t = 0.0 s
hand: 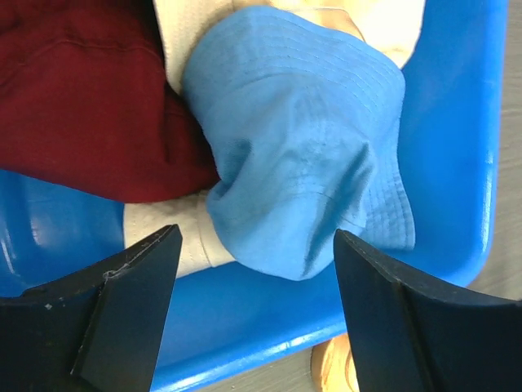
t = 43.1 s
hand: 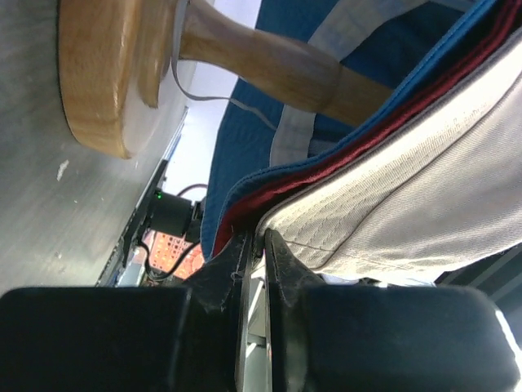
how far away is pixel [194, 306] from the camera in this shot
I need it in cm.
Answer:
I'd say 4.0 cm.
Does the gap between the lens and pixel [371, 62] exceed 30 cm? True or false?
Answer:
False
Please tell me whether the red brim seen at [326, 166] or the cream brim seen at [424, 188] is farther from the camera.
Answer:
That would be the cream brim.
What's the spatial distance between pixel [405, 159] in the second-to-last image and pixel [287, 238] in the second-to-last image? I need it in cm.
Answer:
About 16.7 cm.
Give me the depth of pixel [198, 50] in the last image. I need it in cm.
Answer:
Pixel [198, 50] in the last image sits about 15.7 cm away.
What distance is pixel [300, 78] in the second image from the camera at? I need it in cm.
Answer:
Looks like 15.8 cm.
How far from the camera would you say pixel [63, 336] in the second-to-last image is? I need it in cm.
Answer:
That's 6.1 cm.
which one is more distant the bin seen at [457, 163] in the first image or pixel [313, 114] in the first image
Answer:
The bin seen at [457, 163] in the first image is the more distant one.
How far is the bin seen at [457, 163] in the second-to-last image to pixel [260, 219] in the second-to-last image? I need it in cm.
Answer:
My estimate is 18.1 cm.
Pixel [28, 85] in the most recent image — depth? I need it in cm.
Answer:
It's about 9.7 cm away.
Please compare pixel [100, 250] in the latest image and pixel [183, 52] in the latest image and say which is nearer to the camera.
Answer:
Pixel [183, 52] in the latest image is the nearer one.
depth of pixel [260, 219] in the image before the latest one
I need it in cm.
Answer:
Depth: 17.6 cm.
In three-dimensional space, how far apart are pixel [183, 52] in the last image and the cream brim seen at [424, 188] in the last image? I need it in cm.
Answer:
It's about 13.2 cm.
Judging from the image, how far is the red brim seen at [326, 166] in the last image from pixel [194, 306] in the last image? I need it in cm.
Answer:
Roughly 8.6 cm.
